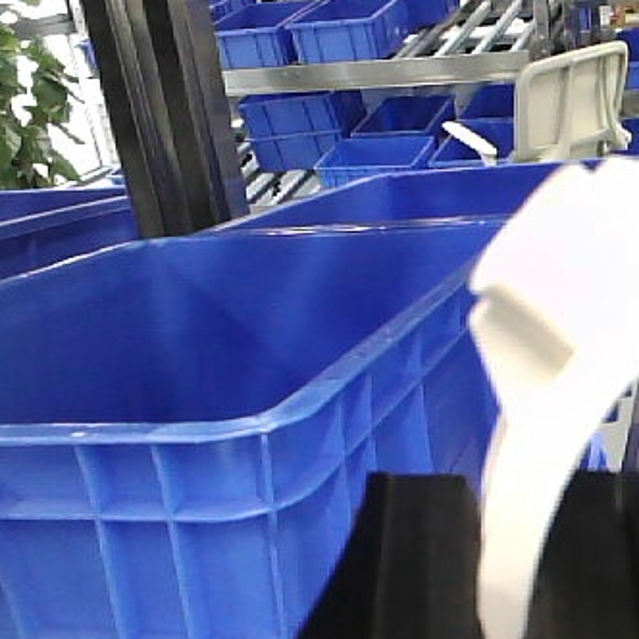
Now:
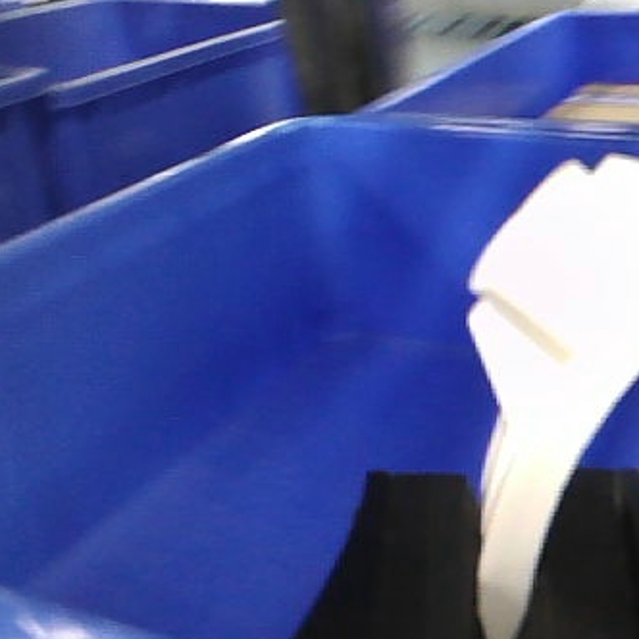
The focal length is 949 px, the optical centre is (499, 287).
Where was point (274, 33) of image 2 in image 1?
[122, 204]
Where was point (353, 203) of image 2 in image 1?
[192, 307]
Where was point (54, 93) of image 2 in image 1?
out of view
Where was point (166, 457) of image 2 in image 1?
hidden
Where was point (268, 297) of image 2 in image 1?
[116, 390]
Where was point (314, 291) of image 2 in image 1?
[160, 390]
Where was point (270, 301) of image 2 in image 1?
[118, 393]
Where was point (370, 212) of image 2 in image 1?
[208, 313]
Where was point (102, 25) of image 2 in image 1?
out of view
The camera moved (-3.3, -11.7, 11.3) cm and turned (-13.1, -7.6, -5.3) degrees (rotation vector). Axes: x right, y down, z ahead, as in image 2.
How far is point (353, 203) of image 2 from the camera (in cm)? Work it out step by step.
Same point in image 1: (192, 307)
Lens distortion: small
Without the rotation = (192, 307) rotated by (13.1, 7.6, 5.3) degrees = (330, 67)
Disparity in y = 67 - 203 = -136 px
Pixels from centre = 67 - 287 = -220 px
Depth = (focal length * move down - pixels from centre * move ahead) / disparity = (949 * (-11.7) - (-220) * 11.3) / (-136) = (-11103.3 - (-2486)) / (-136) = -8617.3 / (-136) = 63.4 cm
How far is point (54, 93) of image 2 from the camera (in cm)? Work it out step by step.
Same point in image 1: out of view, so can't triangulate
Depth by eye ~ 70.5 cm
